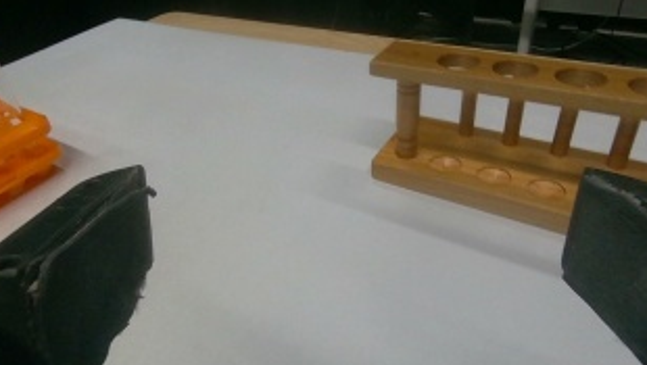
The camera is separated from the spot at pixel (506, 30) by 208 centimetres.
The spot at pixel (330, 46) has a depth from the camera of 56 centimetres.
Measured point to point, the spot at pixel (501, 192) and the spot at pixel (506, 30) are 208 centimetres apart.
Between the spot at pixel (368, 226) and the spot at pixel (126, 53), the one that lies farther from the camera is the spot at pixel (126, 53).
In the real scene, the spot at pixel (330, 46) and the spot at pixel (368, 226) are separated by 34 centimetres, point to point.
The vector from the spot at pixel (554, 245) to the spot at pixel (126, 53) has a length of 51 centimetres.
